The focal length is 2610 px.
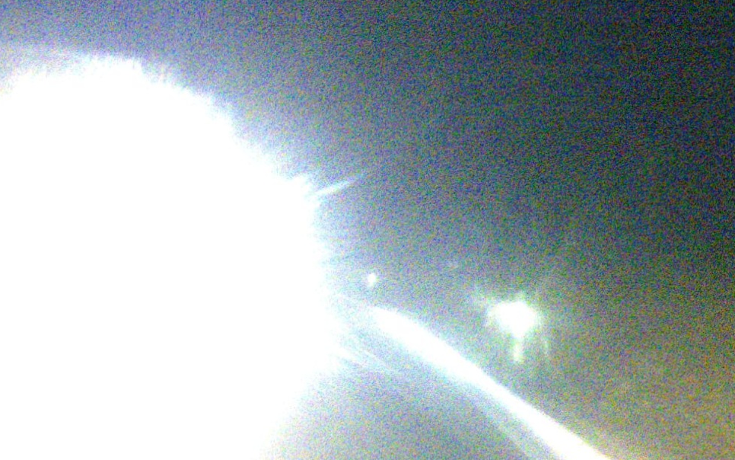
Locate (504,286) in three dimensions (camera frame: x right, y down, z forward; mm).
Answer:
(1762, 729, 33627)

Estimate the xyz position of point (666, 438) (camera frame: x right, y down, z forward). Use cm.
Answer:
(222, 153, 1936)

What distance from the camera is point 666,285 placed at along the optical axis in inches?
1390

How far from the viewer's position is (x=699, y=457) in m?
17.7

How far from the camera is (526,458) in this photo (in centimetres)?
1945

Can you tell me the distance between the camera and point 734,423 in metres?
20.8

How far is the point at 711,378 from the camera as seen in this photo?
2408 cm

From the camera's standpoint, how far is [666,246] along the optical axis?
4198 cm

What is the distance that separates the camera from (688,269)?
35957 mm

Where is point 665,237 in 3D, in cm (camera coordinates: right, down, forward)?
(499, 13, 4373)

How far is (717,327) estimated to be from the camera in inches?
1113

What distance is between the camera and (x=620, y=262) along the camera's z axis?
4529 cm
